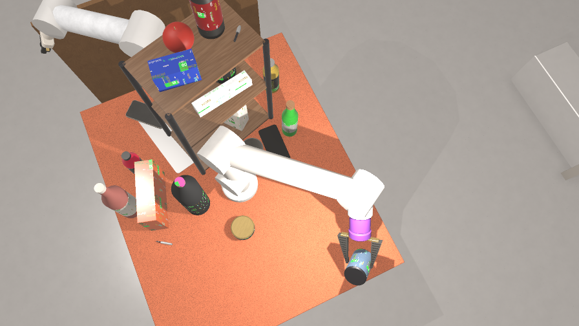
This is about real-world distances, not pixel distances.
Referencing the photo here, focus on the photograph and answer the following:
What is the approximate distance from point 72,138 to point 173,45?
1818 mm

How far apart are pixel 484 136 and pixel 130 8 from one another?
2120 millimetres

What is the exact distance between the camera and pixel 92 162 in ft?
8.566

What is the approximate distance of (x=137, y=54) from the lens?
1.211 meters

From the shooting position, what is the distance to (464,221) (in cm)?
253.1

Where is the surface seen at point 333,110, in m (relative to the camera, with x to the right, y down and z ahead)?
(0.278, -0.330, 2.735)

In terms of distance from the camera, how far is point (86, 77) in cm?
203.2

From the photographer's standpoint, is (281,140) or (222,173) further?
(281,140)

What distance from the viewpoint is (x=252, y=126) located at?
1.707 m

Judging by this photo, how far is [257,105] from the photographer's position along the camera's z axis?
1.735 metres

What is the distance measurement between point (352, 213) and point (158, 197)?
670mm

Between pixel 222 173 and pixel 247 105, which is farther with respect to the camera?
pixel 247 105

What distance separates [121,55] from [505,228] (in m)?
2.260

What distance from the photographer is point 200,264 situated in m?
1.555

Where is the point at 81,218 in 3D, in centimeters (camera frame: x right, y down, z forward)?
(-119.4, 32.1, 250.6)

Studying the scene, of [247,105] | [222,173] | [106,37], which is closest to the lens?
[222,173]

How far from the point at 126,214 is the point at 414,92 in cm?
195.5

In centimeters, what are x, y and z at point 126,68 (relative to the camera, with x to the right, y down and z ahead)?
(-44.6, -25.8, 119.7)

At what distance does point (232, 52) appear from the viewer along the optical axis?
1217mm

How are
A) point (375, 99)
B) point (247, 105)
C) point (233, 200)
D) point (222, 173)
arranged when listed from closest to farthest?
point (222, 173) < point (233, 200) < point (247, 105) < point (375, 99)

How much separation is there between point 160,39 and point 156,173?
19.73 inches

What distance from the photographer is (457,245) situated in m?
2.489

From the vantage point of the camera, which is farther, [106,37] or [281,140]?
[281,140]
